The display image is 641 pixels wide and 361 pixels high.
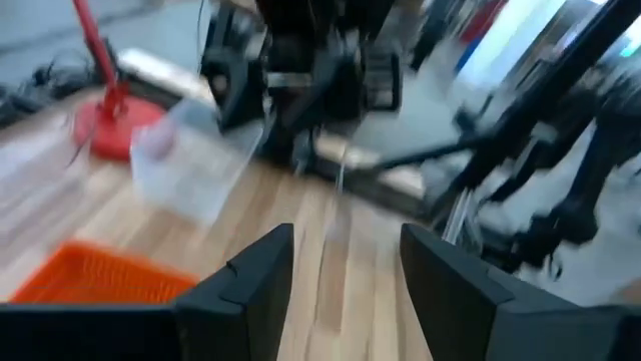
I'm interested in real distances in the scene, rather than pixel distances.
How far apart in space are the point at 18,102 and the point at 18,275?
28.2cm

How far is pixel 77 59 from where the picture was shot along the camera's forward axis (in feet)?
1.977

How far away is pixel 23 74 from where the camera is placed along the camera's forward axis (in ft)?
1.660

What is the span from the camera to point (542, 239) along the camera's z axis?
698 mm

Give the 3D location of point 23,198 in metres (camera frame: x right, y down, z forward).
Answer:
(-0.373, 0.019, 0.400)

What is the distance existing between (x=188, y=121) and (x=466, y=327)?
2.143 feet

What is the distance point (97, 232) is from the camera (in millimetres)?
406

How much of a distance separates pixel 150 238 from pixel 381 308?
1.133ft

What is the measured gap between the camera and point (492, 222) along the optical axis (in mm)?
772

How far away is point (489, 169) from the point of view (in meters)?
0.599

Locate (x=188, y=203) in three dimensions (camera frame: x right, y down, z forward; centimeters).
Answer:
(-20.4, 3.0, 49.4)

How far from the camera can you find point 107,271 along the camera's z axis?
33.7 centimetres

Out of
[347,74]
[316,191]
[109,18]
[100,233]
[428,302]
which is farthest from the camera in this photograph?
[109,18]

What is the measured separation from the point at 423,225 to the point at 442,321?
0.631 metres

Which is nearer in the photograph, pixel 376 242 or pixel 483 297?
pixel 483 297

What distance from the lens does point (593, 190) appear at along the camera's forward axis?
63.8cm

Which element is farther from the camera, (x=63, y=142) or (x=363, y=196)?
(x=363, y=196)
